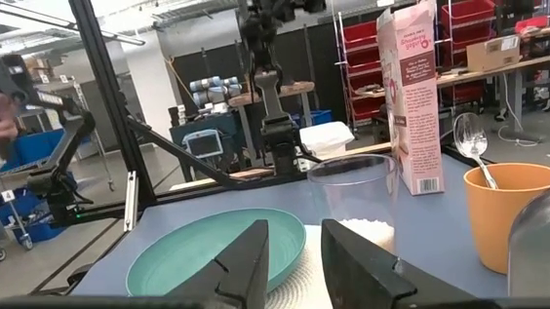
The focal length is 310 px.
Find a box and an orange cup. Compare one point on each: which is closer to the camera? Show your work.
Box: pixel (493, 54), depth ≈ 267.9 cm
Orange cup: pixel (525, 179), depth ≈ 32.1 cm
Compare the depths: 32.1 < 267.9
Answer: orange cup
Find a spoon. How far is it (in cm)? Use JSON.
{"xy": [470, 135], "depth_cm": 34.1}
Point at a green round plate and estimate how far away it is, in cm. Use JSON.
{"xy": [179, 253], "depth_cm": 48.7}
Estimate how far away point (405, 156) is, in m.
0.553
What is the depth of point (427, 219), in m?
0.461
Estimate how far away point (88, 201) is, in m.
0.870
